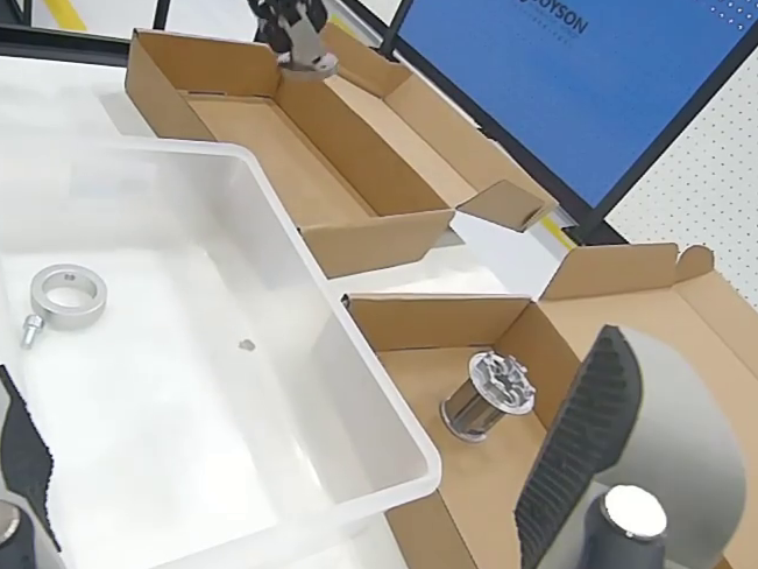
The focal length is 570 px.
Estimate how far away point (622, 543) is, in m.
0.073
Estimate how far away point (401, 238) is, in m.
0.554
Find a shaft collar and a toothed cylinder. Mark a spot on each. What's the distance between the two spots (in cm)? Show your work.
Shaft collar: pixel (68, 299), depth ~ 38.9 cm
Toothed cylinder: pixel (486, 391), depth ~ 41.9 cm
Gap across the image ~ 30.2 cm
Depth gap = 41.9 - 38.9 = 3.0 cm
Total distance = sqrt(gap across the image**2 + depth gap**2) = sqrt(30.2**2 + 3.0**2) = 30.3 cm
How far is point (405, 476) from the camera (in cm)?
31.3
